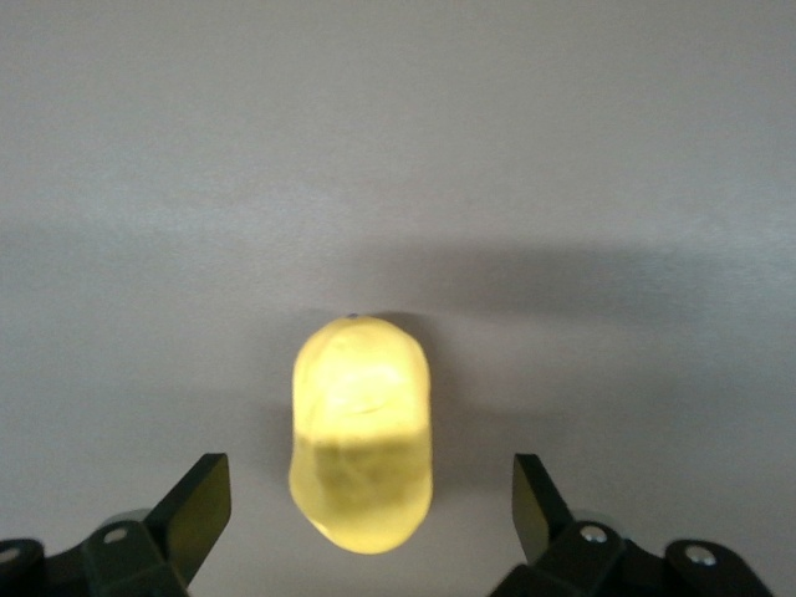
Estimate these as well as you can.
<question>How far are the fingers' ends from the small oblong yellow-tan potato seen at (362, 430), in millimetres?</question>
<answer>30</answer>
